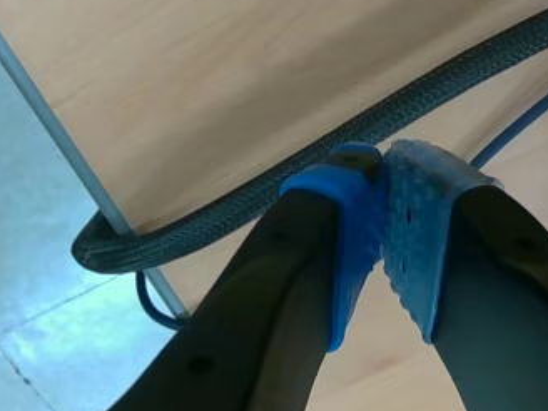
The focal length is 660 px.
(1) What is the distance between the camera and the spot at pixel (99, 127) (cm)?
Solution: 27.5 cm.
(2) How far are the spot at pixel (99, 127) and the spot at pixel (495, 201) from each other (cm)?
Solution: 20.6 cm.
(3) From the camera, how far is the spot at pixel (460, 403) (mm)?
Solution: 352 mm.
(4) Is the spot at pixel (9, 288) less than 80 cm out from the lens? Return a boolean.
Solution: False
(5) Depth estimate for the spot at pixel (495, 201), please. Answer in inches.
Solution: 4.0 in.
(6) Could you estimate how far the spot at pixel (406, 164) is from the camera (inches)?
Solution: 4.8 in.
